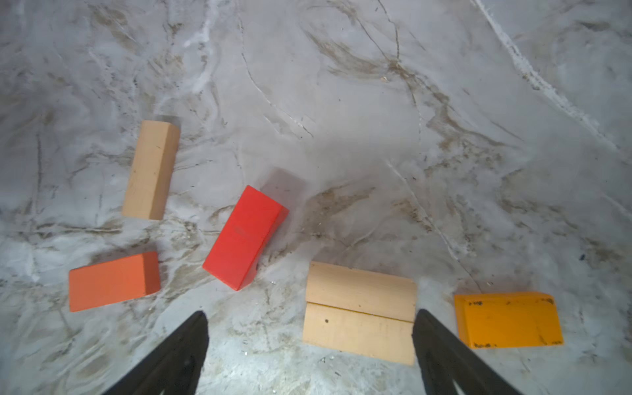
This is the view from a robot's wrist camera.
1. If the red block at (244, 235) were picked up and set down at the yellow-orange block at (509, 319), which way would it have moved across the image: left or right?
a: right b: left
a
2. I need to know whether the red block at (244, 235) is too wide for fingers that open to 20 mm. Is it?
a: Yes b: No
a
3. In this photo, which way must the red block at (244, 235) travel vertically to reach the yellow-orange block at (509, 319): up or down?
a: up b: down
b
